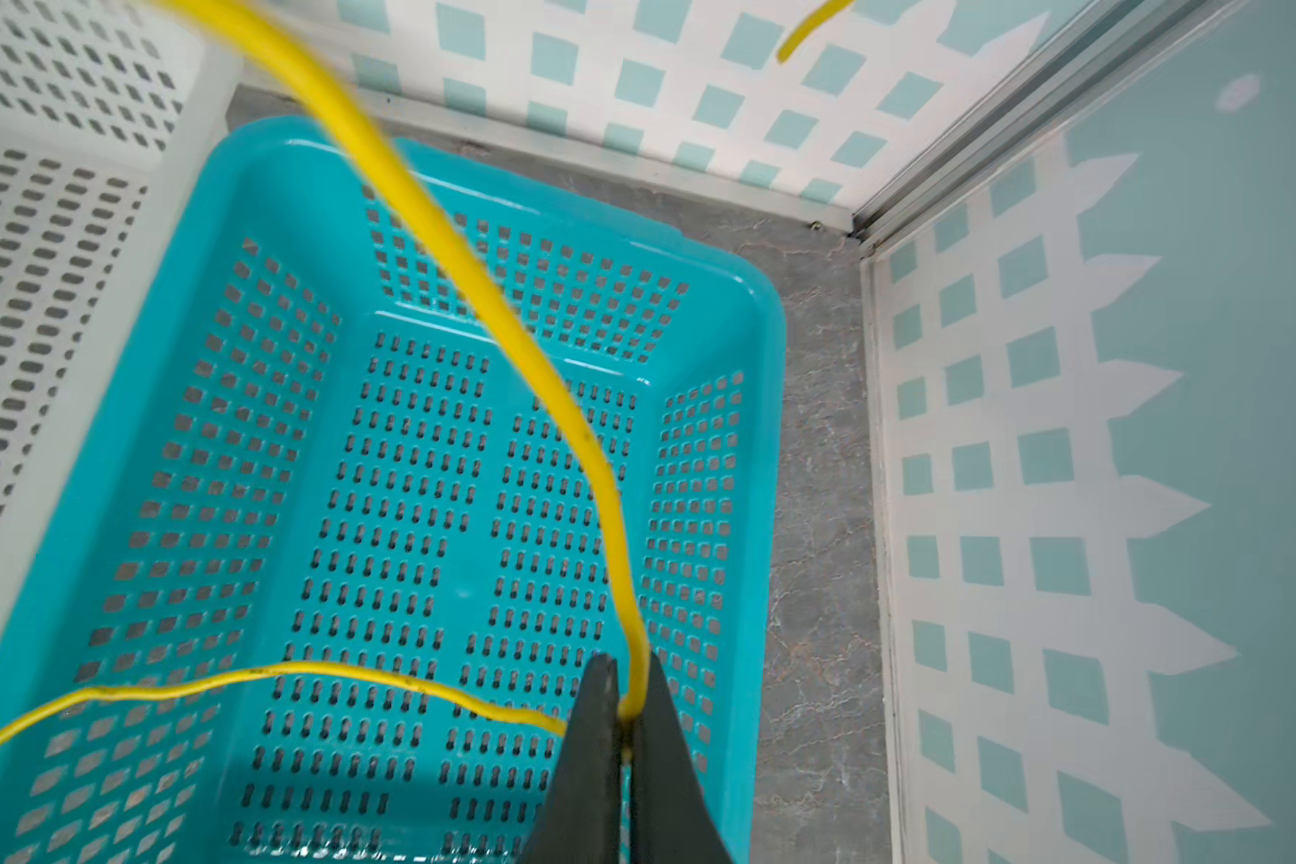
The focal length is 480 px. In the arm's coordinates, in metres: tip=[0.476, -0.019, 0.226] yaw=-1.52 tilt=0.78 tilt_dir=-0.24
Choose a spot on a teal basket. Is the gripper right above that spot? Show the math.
Teal basket: at (751, 315)
Going straight down, the gripper lands at: (533, 608)
Error right in the picture ≈ 0.097 m
Error up in the picture ≈ 0.143 m
Picture right, in the arm's axes = (cos(yaw), sin(yaw)) = (cos(-1.52), sin(-1.52)) = (0.051, -0.999)
Picture up, in the arm's axes = (-sin(yaw), cos(yaw)) = (0.999, 0.051)
Move = error right × picture right + error up × picture up = 0.097 × (0.051, -0.999) + 0.143 × (0.999, 0.051) = (0.148, -0.090) m
Target = tip + move = (0.476, -0.019) + (0.148, -0.090) = (0.624, -0.109) m
Length of the move = √(0.148² + (-0.090)²) = 0.173 m
Lined up (within 0.02 m)? 0.173 ≥ 0.02, so no
